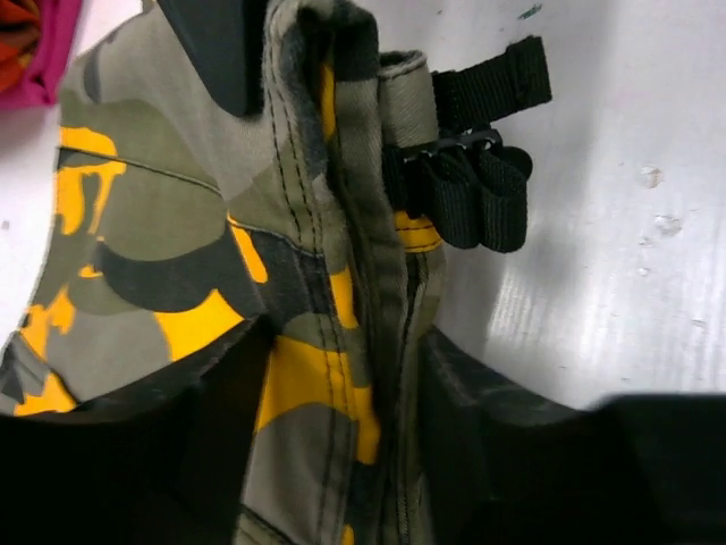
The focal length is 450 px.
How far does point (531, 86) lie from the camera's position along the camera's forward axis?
10.8 centimetres

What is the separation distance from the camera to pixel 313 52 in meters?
0.088

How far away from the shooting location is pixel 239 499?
0.104 meters

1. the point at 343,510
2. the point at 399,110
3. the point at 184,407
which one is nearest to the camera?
the point at 184,407

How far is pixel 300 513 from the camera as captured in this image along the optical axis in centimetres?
12.9

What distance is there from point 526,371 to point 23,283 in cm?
31.1

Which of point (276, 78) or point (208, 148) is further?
point (208, 148)

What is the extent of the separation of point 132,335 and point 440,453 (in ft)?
0.458

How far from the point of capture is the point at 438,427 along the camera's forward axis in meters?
0.083

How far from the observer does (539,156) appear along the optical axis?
0.151 metres

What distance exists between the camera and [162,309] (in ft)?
0.555

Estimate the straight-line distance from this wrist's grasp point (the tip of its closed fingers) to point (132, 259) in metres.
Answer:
0.095

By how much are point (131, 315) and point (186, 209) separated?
0.159 feet

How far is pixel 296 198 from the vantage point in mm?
99

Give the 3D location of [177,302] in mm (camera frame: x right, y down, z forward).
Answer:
(-66, 10, 166)

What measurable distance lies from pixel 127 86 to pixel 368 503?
0.517 ft

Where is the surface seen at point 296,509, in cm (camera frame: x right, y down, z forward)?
(-1.7, 6.8, 13.0)

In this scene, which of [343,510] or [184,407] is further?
[343,510]

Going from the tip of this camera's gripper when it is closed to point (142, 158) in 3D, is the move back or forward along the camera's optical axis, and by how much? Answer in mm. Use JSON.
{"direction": "forward", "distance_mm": 32}

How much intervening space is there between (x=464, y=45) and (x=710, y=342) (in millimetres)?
129

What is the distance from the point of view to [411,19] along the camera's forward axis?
7.05 inches

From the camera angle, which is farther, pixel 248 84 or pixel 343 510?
pixel 343 510

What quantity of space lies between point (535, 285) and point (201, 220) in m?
0.121

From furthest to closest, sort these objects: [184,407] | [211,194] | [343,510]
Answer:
[211,194], [343,510], [184,407]

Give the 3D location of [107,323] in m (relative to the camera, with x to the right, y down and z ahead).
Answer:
(-0.102, 0.019, 0.182)

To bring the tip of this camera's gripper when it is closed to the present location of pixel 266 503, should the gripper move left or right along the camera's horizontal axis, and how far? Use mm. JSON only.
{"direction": "left", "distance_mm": 22}

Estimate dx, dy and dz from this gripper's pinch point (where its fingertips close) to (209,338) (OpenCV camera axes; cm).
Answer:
(-4.6, 0.5, 0.7)
